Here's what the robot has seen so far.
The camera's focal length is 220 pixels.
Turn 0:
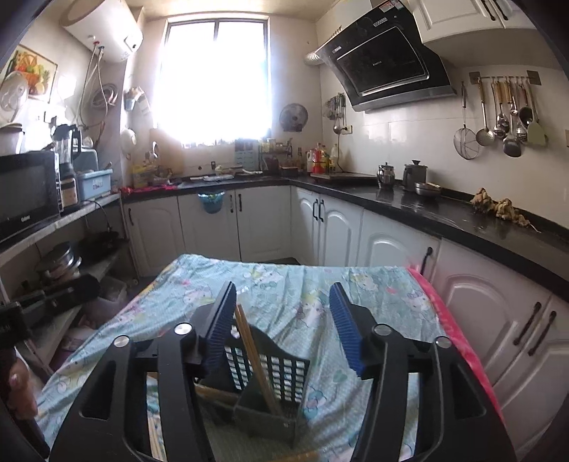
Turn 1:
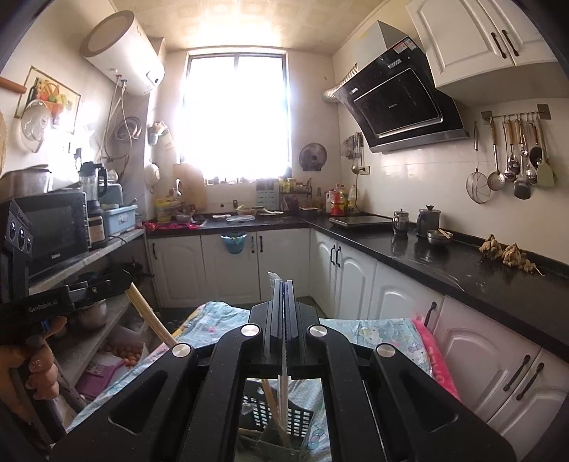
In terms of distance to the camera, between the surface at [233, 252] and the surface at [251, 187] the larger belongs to the surface at [251, 187].
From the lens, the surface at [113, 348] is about 0.815 m away.
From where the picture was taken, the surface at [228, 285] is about 1.613 m away.
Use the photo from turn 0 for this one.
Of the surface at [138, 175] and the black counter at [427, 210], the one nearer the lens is the black counter at [427, 210].
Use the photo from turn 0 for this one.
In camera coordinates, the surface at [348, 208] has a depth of 0.961 m.
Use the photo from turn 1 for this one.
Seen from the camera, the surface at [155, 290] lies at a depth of 1.447 m.
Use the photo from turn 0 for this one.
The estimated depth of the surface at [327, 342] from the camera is 0.365 m.
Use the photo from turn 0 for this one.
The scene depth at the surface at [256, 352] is 0.207 m.
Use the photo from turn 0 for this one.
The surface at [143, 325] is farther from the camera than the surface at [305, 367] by 0.179 m.
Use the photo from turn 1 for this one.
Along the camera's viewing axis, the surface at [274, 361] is 0.068 m out.
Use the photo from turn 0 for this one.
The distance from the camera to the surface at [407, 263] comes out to 0.651 m.
